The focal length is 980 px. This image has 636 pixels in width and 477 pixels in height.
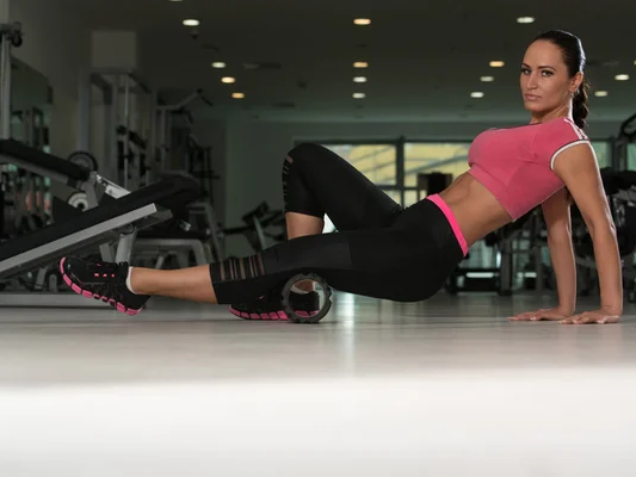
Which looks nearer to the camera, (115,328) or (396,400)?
(396,400)

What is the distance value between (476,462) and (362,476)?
13 centimetres

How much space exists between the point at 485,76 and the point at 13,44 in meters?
7.56

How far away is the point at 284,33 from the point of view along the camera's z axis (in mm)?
10223

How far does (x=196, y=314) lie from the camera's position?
3374 millimetres

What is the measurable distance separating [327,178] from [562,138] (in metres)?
0.62

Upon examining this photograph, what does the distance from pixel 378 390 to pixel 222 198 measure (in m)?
15.5

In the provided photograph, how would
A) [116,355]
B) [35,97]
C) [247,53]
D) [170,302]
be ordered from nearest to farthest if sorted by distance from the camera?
[116,355]
[170,302]
[35,97]
[247,53]

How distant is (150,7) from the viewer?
927 centimetres

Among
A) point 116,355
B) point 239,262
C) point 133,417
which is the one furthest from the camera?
point 239,262

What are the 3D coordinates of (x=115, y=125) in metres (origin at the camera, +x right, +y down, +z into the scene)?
(-1.90, -1.06, 9.18)

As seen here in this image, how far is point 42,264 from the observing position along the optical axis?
12.7 feet

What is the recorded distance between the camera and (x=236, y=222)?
1672 centimetres

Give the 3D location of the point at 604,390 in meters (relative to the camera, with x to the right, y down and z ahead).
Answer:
(0.36, 0.19, 1.23)

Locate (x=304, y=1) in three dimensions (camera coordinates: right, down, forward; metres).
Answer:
(-0.12, -2.17, 8.93)

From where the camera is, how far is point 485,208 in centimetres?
238

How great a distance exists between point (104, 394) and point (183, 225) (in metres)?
3.91

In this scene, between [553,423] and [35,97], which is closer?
[553,423]

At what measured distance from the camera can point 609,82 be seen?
12836 millimetres

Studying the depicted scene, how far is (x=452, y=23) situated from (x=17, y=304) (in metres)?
6.73

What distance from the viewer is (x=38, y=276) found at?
5850mm

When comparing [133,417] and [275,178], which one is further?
[275,178]

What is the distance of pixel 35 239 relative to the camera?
364 cm
